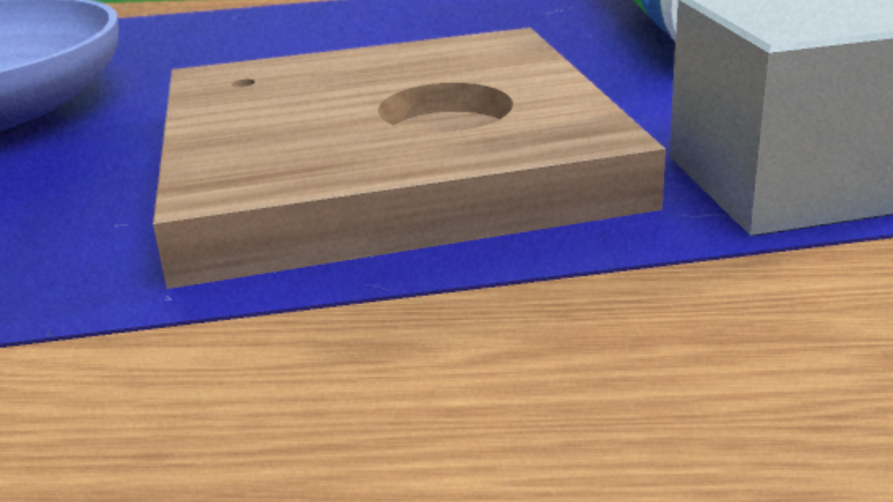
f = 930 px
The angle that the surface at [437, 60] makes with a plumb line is 90°.
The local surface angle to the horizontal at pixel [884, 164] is 90°.
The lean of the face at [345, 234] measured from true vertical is 0°.
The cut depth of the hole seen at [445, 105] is 0.011 m.
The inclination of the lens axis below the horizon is 30°.
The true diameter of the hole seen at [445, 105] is 0.046 m.
